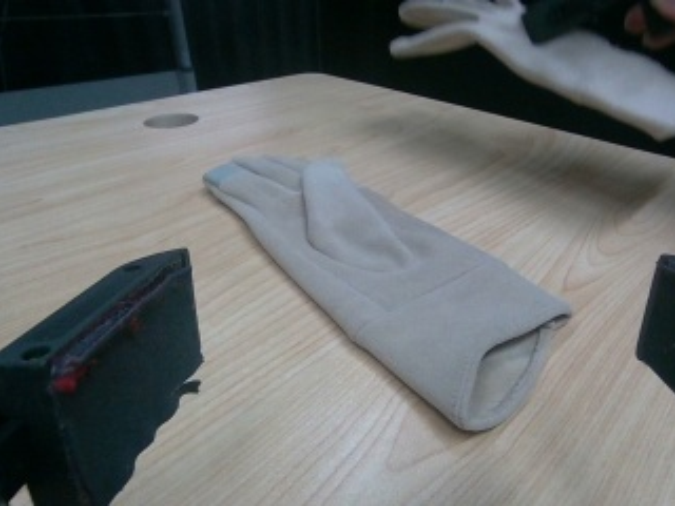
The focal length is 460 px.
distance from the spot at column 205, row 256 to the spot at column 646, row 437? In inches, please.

8.3 in

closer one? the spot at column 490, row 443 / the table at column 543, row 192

the spot at column 490, row 443

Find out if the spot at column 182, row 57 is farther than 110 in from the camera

nope

